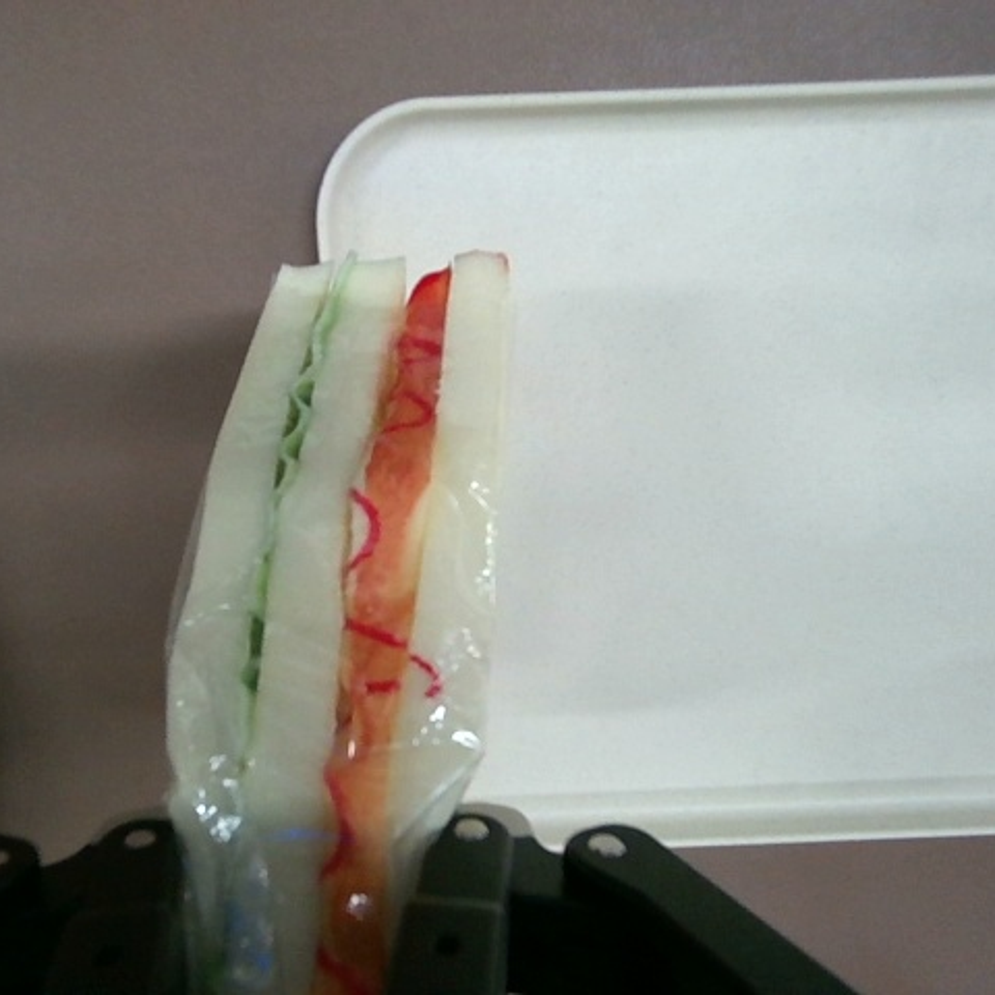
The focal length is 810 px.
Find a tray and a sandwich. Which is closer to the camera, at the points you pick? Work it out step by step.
Tray: at (755, 415), depth ≈ 27.3 cm
Sandwich: at (351, 602), depth ≈ 12.9 cm
Depths: 12.9 < 27.3
Closer to the camera: sandwich
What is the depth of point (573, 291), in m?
0.259
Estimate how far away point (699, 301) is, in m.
0.261
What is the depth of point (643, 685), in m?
0.304
